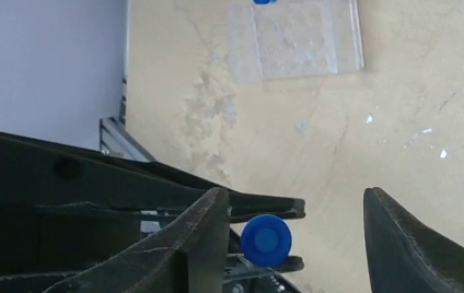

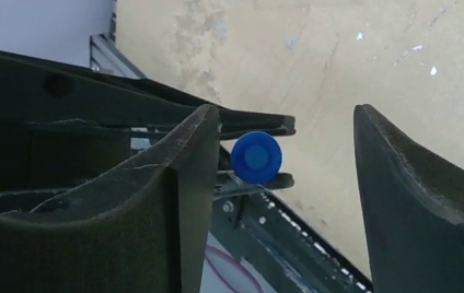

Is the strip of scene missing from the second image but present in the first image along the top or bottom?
top
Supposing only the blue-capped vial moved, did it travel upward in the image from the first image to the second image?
yes
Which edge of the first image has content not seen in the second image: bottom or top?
top
